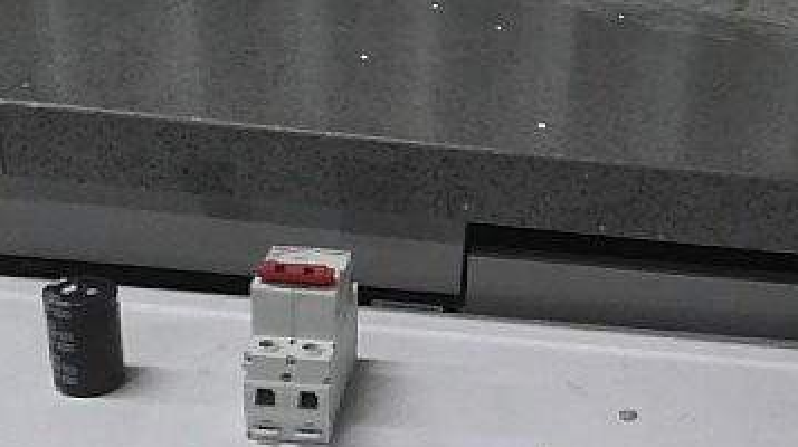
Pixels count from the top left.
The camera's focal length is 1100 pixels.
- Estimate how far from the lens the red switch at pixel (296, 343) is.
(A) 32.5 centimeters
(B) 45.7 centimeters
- (B)
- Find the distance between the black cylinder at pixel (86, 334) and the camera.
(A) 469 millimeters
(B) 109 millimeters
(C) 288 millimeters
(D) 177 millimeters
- (A)
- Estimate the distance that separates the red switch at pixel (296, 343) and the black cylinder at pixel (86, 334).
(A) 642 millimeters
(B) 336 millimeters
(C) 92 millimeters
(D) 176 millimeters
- (C)
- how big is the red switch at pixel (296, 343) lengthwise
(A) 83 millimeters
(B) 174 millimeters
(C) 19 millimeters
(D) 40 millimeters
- (A)
